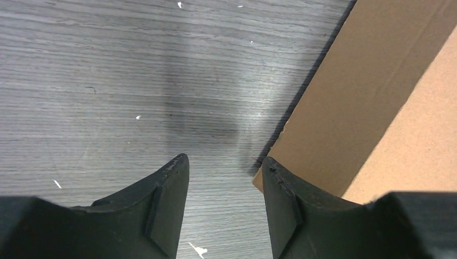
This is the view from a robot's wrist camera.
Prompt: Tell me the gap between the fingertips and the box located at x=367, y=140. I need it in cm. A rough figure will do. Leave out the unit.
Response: 8

